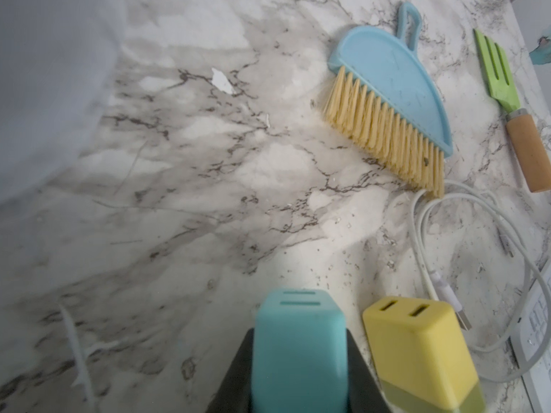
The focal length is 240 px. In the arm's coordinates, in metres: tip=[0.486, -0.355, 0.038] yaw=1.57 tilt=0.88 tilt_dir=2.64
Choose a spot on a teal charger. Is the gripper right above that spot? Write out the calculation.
Teal charger: at (299, 337)
Spot straight below the gripper: (272, 329)
Gap right in the picture ~ -0.014 m (measured in the arm's xy plane; from this camera angle, the point appears right of the landing spot)
Gap up in the picture ~ 0.007 m (measured in the arm's xy plane; from this camera angle, the point appears below the landing spot)
Picture right, in the arm's axes = (cos(yaw), sin(yaw)) = (cos(1.57), sin(1.57)) = (0.001, 1.000)
Picture up, in the arm's axes = (-sin(yaw), cos(yaw)) = (-1.000, 0.001)
Move = gap right * picture right + gap up * picture up = -0.014 * (0.001, 1.000) + 0.007 * (-1.000, 0.001) = (-0.007, -0.014) m
New position = tip + move = (0.486, -0.355) + (-0.007, -0.014) = (0.479, -0.369) m
Length of the move = sqrt((-0.007)**2 + (-0.014)**2) = 0.016 m
Lined up (within 0.02 m)? 0.016 < 0.02, so yes
